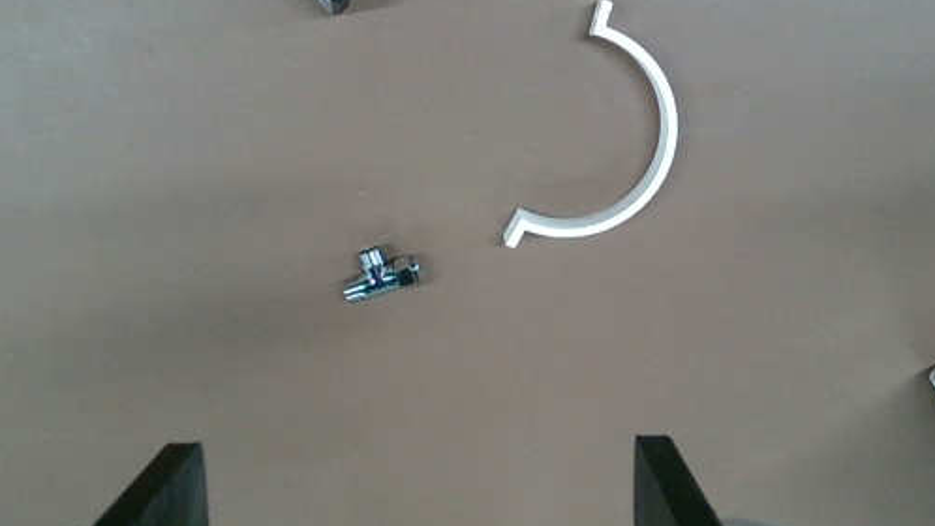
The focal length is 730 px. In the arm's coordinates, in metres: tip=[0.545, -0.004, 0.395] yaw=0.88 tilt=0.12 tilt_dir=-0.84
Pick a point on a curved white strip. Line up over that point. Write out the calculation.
Curved white strip: pixel (524, 220)
Spot straight below the gripper: (465, 155)
Gap right in the image ≈ 0.044 m
Gap up in the image ≈ -0.049 m
Image right, in the arm's axes = (cos(yaw), sin(yaw)) = (cos(0.88), sin(0.88)) = (0.637, 0.771)
Image up, in the arm's axes = (-sin(yaw), cos(yaw)) = (-0.771, 0.637)
Move = gap right * image right + gap up * image up = 0.044 * (0.637, 0.771) + (-0.049) * (-0.771, 0.637) = (0.066, 0.003) m
Goal = tip + move = (0.545, -0.004) + (0.066, 0.003) = (0.611, -0.001) m
Distance to move = sqrt(0.066^2 + 0.003^2) = 0.066 m
Lined up before the move (within 0.02 m)? 0.066 >= 0.02, so no
